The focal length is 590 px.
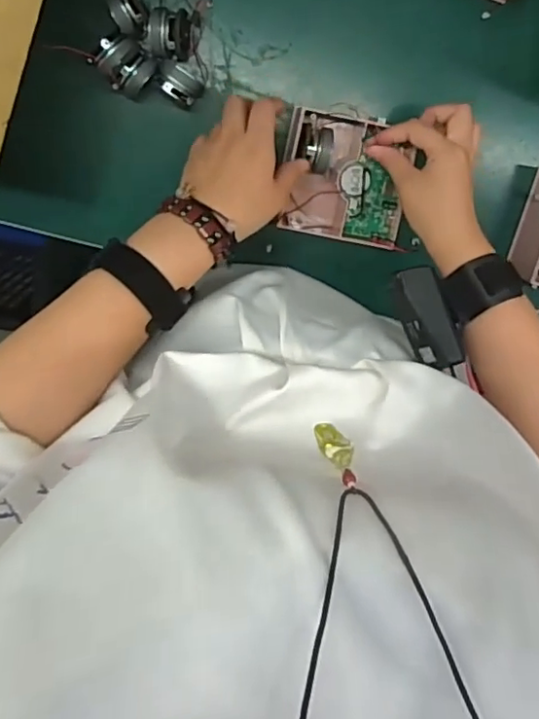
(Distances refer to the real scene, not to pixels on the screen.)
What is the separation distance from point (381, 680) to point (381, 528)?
5.2 cm

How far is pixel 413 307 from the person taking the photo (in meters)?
0.407

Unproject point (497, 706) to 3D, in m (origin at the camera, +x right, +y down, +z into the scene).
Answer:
(0.067, 0.096, 0.207)

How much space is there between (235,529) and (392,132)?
323 mm

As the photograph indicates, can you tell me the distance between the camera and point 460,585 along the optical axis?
23.5 centimetres

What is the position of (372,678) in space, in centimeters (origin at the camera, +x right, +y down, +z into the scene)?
(3.1, 8.8, 20.7)

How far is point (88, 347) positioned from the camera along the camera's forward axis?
341mm

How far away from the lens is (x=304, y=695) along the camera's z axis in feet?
0.643

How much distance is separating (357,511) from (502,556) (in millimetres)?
55

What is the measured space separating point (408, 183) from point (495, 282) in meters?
0.093

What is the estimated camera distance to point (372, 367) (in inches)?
14.43

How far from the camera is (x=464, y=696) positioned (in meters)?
0.208

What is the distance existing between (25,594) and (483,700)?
0.456ft

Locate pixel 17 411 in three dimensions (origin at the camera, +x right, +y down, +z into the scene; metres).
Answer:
(-0.129, 0.020, 0.323)

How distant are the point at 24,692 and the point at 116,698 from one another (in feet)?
0.076

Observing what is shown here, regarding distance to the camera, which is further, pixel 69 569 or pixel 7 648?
pixel 69 569

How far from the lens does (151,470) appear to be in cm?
23.8

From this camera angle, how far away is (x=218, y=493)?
0.235 m

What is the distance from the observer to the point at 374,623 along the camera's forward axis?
220mm
